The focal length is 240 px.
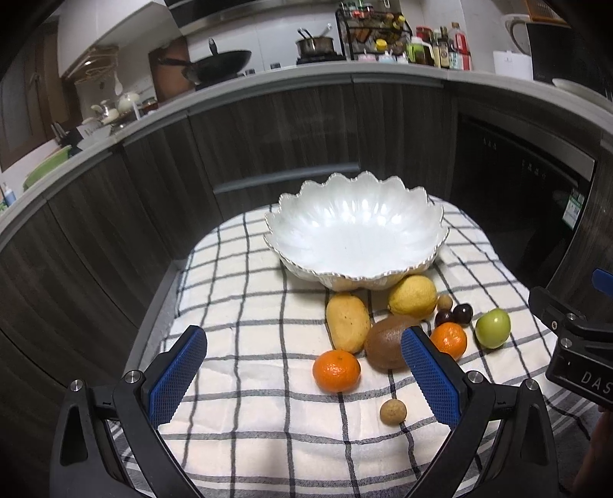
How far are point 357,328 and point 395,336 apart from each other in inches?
1.84

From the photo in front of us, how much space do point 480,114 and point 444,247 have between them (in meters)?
0.572

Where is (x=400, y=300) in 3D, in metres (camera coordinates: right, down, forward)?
(0.112, 0.045, 0.252)

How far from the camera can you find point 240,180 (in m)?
0.863

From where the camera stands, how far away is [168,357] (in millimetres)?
78

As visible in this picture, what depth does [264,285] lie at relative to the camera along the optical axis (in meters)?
0.360

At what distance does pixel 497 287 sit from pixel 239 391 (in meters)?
0.387

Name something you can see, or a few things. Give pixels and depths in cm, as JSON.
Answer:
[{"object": "yellow mango", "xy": [348, 323], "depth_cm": 25.2}, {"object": "brown kiwi", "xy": [387, 341], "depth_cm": 21.2}, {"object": "white scalloped bowl", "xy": [356, 234], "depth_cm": 40.6}, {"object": "lemon", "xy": [413, 296], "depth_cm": 24.5}, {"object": "checked cloth", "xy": [245, 307], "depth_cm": 33.1}]

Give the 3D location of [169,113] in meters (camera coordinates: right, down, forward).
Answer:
(-0.493, -0.537, 0.636)

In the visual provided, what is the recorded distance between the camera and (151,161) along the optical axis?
76.3 cm

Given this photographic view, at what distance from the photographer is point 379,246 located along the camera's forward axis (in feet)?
1.233

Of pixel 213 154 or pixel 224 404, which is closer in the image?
pixel 224 404

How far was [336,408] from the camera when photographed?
20.6 centimetres

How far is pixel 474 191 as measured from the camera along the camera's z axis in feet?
2.174

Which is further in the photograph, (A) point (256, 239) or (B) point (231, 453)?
(A) point (256, 239)

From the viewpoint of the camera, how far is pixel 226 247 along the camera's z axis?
0.452 m

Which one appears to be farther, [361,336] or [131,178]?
[131,178]

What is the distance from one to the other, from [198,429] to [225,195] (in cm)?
86.7
